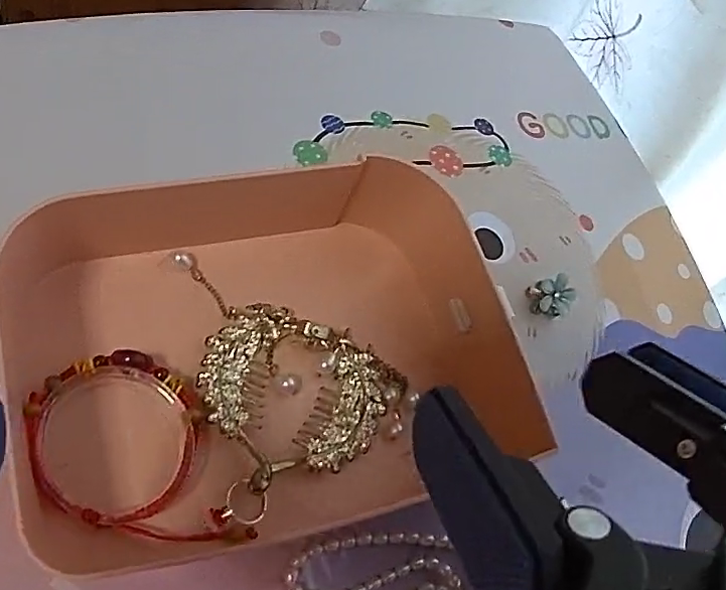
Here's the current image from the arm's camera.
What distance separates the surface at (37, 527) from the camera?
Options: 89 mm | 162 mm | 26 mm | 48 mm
162 mm
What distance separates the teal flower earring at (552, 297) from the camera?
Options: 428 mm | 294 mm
294 mm
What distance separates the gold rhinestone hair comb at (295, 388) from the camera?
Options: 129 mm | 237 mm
237 mm
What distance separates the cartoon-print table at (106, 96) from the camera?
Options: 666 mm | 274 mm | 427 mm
274 mm
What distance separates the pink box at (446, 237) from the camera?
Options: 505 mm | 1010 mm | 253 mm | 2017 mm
253 mm
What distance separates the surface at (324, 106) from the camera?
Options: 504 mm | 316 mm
316 mm
